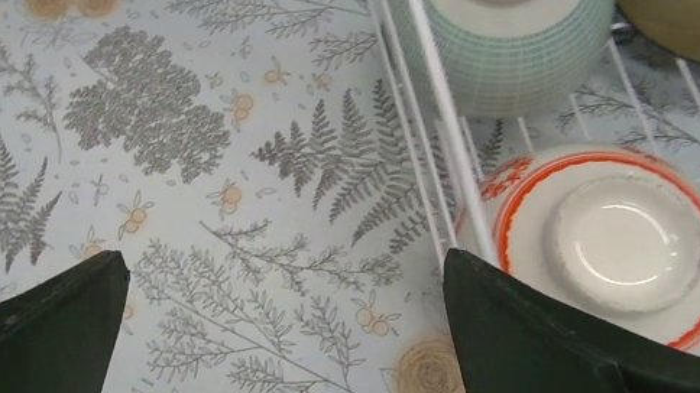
Prompt: Does shifting the gripper rightward move it away from the pale green bowl at (505, 12)?
1. Yes
2. No
Response: 2

Prompt: Down or up in the picture: which way must the pale green bowl at (505, 12) go to end up at the orange-rimmed bowl at (612, 244)?
1. up
2. down
Response: 2

Prompt: Does shifting the gripper rightward move it away from the orange-rimmed bowl at (612, 244)?
1. No
2. Yes
Response: 1

